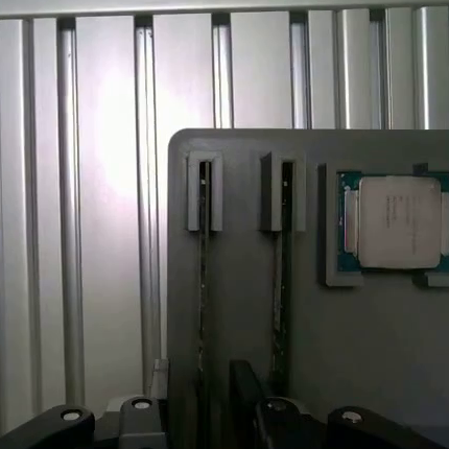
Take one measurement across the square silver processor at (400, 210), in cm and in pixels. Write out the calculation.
Physical size ≈ 4.2 cm
Endpoints: (400, 176), (400, 268)
Apparent size = 268 − 176 = 92 px
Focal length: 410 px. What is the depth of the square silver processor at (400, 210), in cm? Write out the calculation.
Distance = focal length × physical size / apparent size = 410 × 4.2 / 92 = 18.7 cm
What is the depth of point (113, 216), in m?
0.209
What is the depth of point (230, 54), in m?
0.211
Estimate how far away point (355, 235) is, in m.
0.187
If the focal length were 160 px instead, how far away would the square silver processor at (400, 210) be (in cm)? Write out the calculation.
Distance = focal length × physical size / apparent size = 160 × 4.2 / 92 = 7.3 cm
